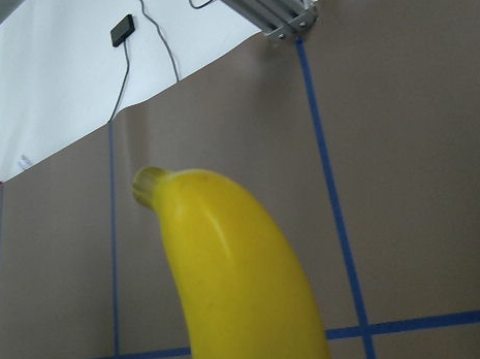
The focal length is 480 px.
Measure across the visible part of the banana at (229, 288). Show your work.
Actual size ≈ 3.9 cm
Endpoints: (181, 304), (300, 266)
Apparent size = √((300 - 181)² + (304 - 266)²) = 125 px
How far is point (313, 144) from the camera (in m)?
0.567
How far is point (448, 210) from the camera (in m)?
0.453
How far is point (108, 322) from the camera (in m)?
0.735
